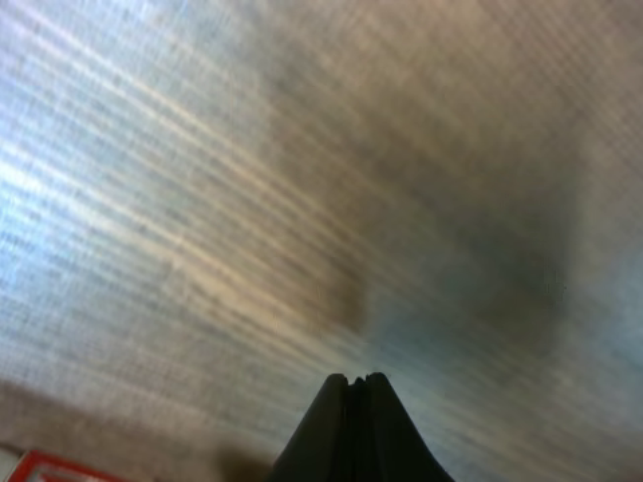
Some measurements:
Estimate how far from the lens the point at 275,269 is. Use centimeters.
9.8 cm
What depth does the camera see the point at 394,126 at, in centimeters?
8.7 cm
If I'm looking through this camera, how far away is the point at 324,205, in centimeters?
9.3 cm
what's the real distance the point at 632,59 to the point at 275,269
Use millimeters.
88 mm
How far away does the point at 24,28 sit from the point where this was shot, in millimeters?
78 mm
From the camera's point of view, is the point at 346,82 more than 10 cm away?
nope
